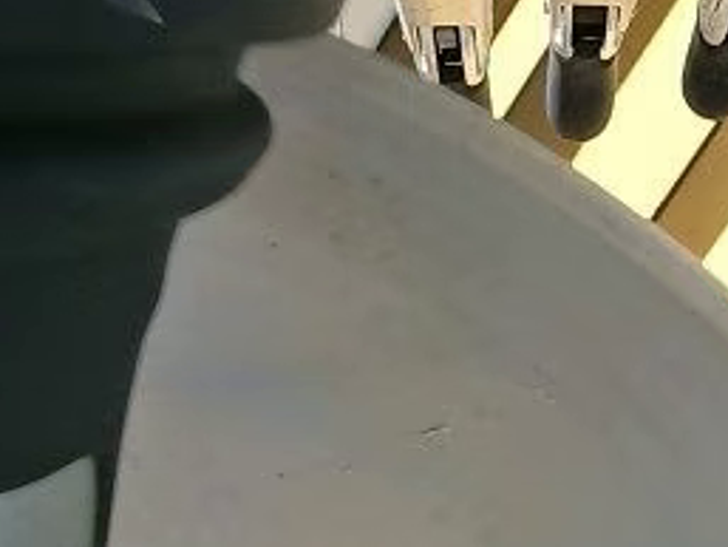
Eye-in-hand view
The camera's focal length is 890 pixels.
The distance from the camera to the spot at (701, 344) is 0.103 meters.
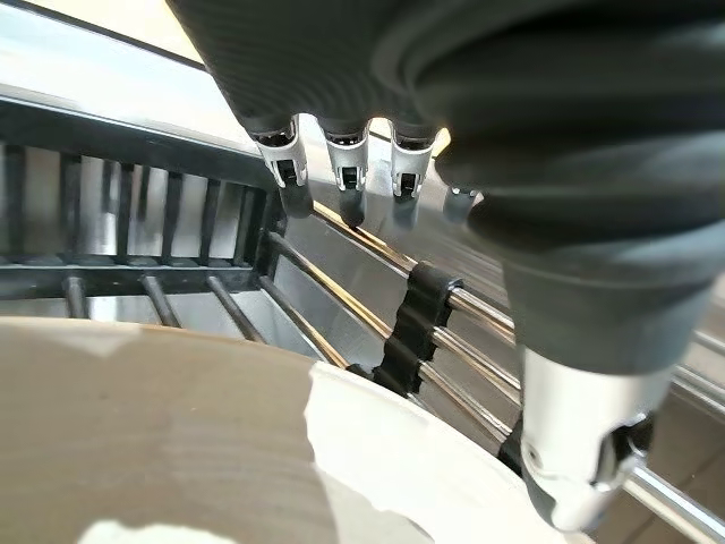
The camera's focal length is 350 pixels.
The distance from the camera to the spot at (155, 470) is 0.101 meters.
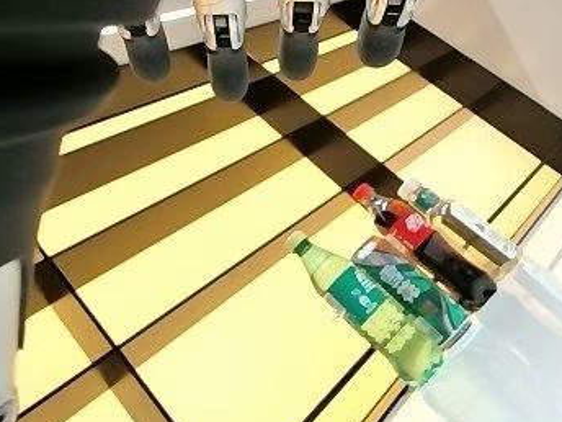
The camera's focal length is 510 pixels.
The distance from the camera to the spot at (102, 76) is 0.066 meters.
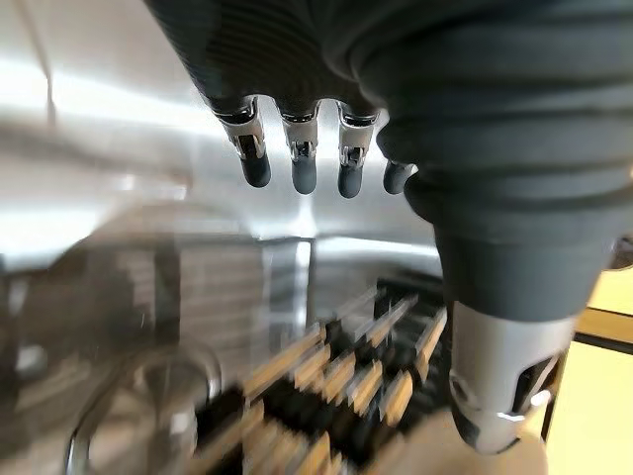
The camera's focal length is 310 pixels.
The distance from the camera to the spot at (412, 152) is 0.063 meters.
